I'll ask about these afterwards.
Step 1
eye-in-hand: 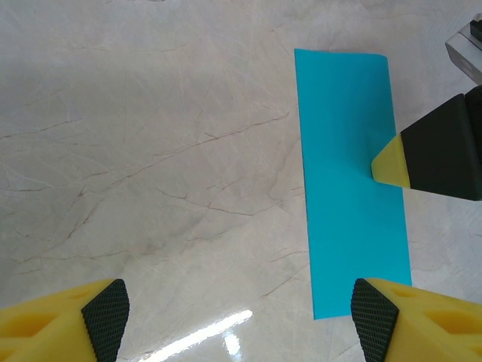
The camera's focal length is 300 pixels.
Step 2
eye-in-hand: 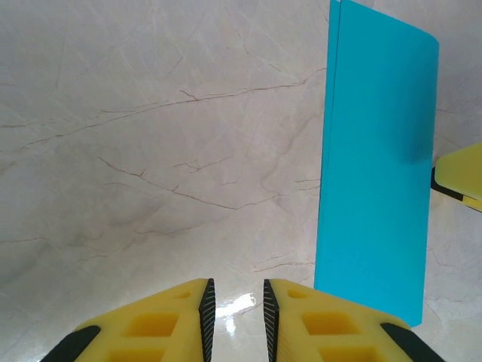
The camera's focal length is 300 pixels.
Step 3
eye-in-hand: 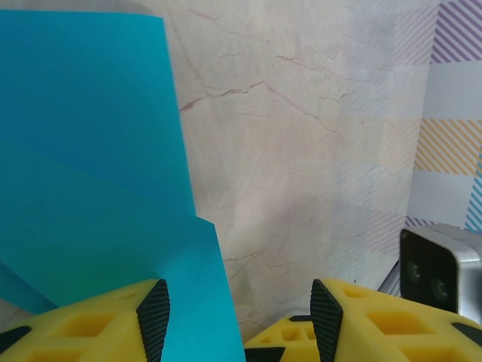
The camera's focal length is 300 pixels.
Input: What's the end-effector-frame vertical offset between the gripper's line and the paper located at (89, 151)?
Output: 1.7 in up
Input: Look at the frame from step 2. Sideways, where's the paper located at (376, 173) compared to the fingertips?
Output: 3.3 in right
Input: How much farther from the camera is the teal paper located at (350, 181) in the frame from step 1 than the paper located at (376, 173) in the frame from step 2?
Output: 1.9 in
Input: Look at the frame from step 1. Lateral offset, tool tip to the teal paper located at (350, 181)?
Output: 3.4 in right
